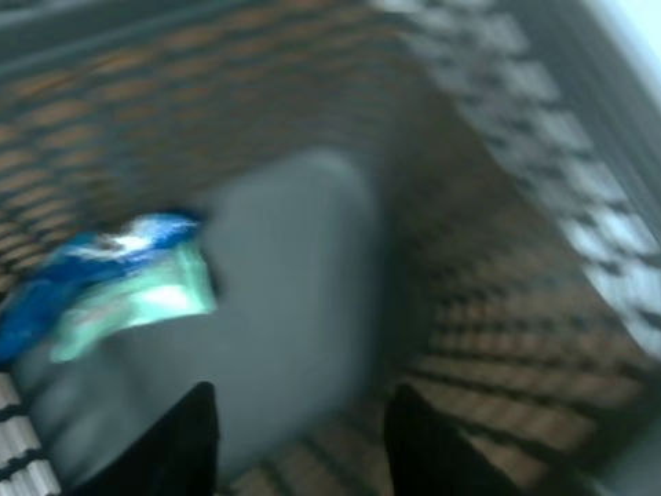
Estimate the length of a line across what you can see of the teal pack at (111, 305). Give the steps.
Actual span ~ 12.7 cm
Edges: (56, 325), (207, 273)
Span in pixels = sqrt((207 - 56)**2 + (325 - 273)**2) = 160 px
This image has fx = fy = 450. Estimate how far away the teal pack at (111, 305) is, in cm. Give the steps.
Distance = focal length * actual span / span in pixels = 450 * 12.7 / 160 = 35.7 cm
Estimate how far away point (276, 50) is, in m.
0.273
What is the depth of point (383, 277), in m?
0.440
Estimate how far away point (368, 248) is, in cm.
44.5
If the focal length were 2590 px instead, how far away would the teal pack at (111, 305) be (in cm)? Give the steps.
Distance = focal length * actual span / span in pixels = 2590 * 12.7 / 160 = 205.6 cm
